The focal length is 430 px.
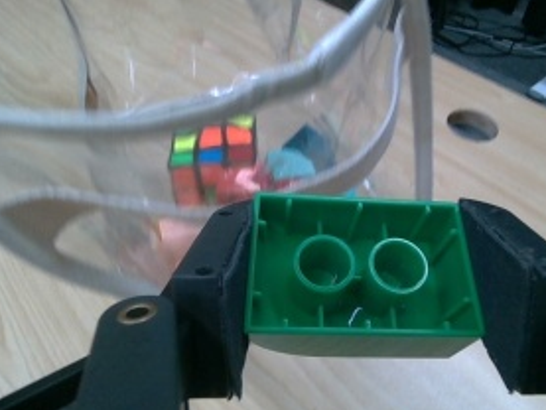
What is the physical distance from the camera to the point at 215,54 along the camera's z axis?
1.579 feet

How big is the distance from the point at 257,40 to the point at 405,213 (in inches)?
17.90

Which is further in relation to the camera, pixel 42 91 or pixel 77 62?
pixel 77 62

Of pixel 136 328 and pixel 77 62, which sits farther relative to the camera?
pixel 77 62

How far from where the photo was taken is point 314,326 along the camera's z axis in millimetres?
86

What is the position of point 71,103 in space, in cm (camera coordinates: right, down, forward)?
(-18.6, -9.5, 42.3)

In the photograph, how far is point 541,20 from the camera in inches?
69.09

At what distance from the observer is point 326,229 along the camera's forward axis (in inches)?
3.76

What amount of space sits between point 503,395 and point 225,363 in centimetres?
22.7

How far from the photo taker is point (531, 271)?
0.065 meters

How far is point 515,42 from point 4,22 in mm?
1888

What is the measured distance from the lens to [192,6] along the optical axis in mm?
554

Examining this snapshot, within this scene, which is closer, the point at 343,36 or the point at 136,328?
the point at 136,328

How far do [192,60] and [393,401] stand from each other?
0.389m

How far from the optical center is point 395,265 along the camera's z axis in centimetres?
9.0

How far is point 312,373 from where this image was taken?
24.9 cm

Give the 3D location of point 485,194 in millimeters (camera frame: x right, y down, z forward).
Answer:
(177, -9, 339)

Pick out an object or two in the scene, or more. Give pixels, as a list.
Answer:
- green building brick [359, 271]
